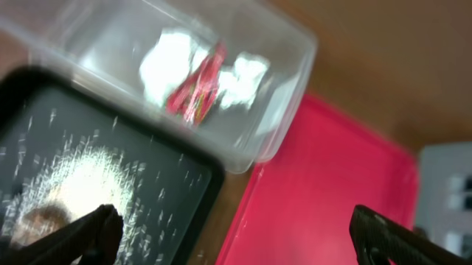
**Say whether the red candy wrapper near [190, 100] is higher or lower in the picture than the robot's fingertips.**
higher

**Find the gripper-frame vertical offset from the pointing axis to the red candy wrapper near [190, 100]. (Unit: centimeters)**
down by 3.1 cm

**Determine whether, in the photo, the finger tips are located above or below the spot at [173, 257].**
above

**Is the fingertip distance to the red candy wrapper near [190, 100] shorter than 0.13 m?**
no

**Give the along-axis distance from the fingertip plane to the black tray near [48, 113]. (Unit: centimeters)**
20.0 cm

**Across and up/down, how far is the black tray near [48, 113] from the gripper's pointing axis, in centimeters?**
left by 23.1 cm, down by 3.4 cm

